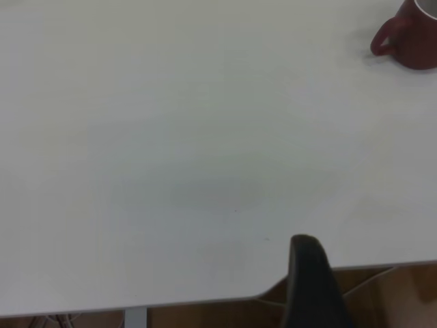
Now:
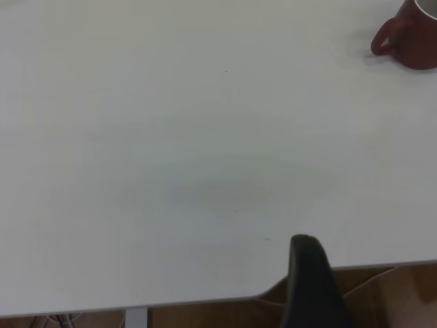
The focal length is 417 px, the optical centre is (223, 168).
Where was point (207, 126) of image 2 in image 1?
[207, 126]
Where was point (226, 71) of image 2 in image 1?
[225, 71]
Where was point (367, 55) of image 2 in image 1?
[367, 55]
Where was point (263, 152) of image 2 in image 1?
[263, 152]
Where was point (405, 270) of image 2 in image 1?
[404, 270]
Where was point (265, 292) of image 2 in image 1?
[264, 293]
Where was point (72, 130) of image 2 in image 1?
[71, 130]
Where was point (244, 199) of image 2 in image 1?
[243, 199]
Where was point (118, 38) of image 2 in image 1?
[117, 38]
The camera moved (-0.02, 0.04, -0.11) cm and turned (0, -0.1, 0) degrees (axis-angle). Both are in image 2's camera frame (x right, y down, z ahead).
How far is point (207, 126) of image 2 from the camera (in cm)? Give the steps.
Same point in image 1: (207, 126)
Lens distortion: small
Without the rotation = (207, 126) rotated by (0, 0.1, 0) degrees = (208, 126)
Disparity in x = 208 - 207 = 1 px, too small to triangulate
Estimated depth ≈ 54.2 cm
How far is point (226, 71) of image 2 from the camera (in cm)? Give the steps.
Same point in image 1: (225, 71)
Lens distortion: small
Without the rotation = (225, 71) rotated by (0, 0.1, 0) degrees = (226, 71)
Disparity in x = 226 - 226 = 0 px, too small to triangulate
Estimated depth ≈ 58.1 cm
